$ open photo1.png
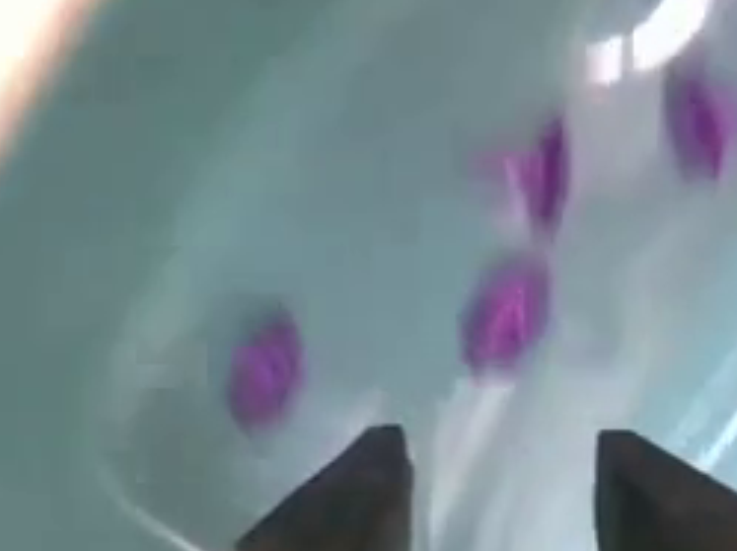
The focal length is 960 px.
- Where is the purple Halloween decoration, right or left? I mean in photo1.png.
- right
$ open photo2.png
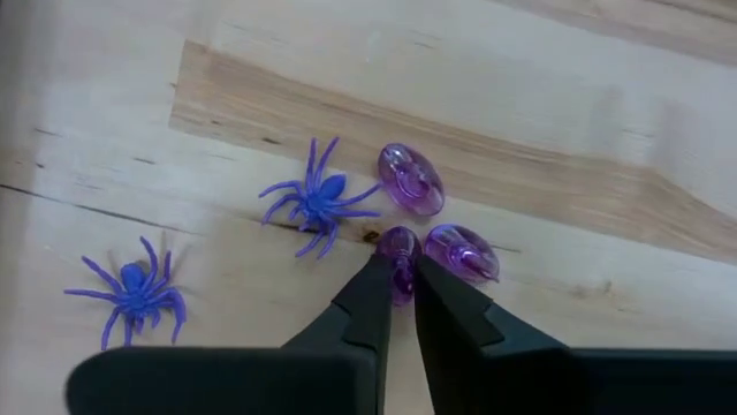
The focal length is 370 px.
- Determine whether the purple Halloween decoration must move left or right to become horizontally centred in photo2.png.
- right
